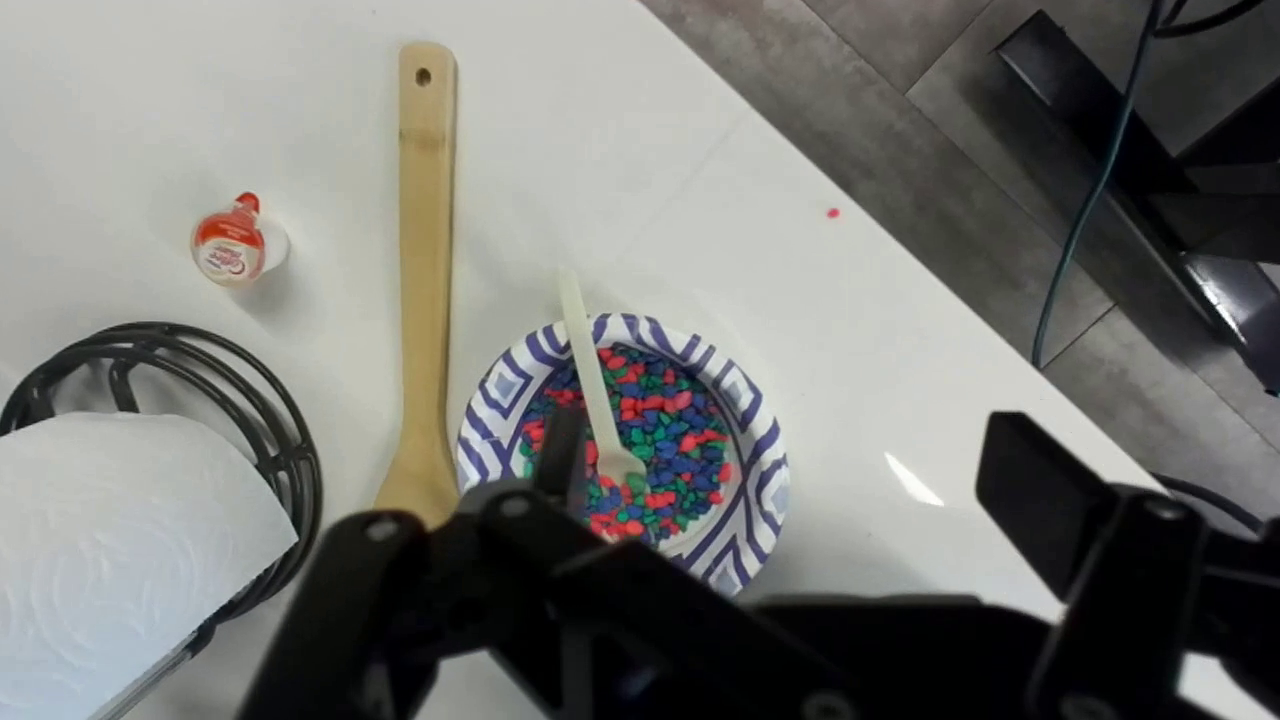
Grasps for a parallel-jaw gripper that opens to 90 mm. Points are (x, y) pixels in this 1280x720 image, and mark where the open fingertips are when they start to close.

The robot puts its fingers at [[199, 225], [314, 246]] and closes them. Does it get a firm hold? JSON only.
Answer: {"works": true}

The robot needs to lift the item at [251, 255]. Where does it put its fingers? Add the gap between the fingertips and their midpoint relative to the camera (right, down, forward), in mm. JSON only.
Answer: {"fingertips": [[245, 184], [266, 301]], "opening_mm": 57, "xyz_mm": [-190, -58, 358]}

